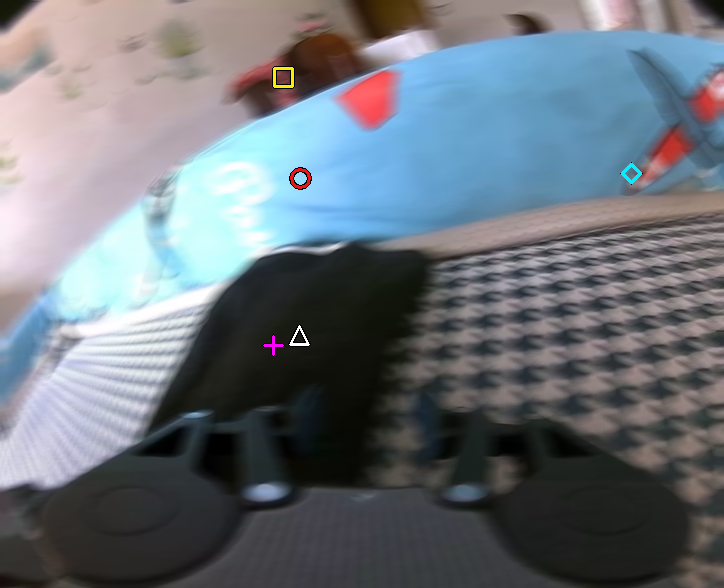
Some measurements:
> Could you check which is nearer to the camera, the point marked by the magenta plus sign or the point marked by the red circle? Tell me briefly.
The point marked by the magenta plus sign.
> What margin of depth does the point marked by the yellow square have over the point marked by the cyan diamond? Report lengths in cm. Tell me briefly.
It's 94.6 centimetres deeper.
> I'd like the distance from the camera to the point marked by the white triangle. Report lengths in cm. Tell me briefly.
It's roughly 21.9 centimetres from the lens.
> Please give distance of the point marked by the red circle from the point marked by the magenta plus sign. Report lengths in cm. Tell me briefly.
They're about 18.0 centimetres apart.
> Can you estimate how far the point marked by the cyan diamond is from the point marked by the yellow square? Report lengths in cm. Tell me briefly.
roughly 141.7 centimetres
